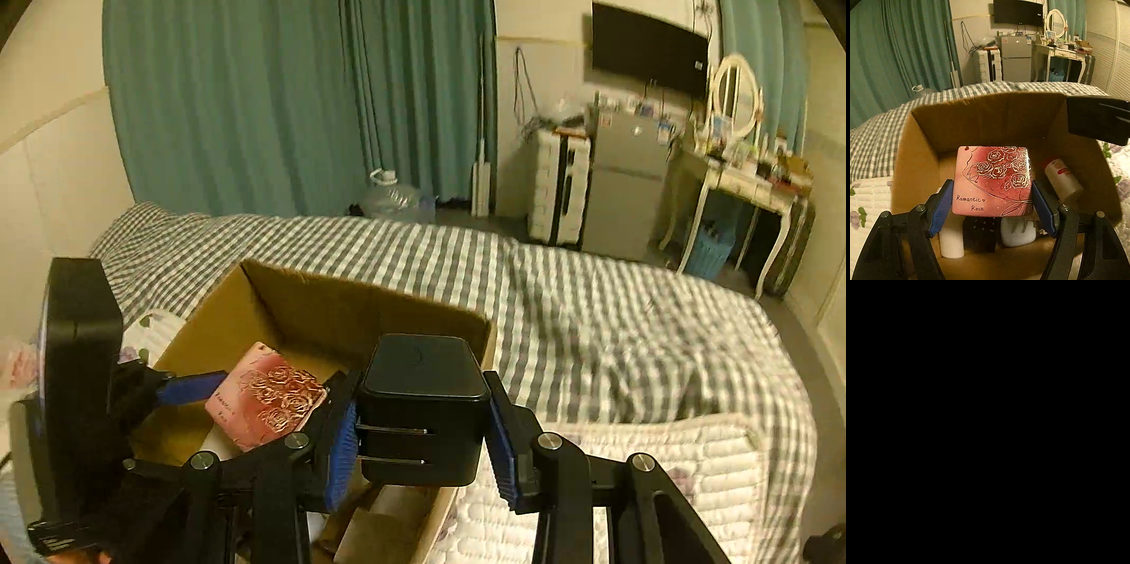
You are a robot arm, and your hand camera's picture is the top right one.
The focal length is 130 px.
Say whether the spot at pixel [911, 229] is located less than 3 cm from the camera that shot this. No.
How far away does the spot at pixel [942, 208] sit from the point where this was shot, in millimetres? 82 mm from the camera.
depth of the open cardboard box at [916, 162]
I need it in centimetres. Approximately 14.2 cm.
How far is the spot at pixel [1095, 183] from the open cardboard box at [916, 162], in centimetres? ~22.2 cm
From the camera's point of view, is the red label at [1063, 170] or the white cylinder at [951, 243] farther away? I'd go with the red label.
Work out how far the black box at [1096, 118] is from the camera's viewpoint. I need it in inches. Estimated at 3.2 in.
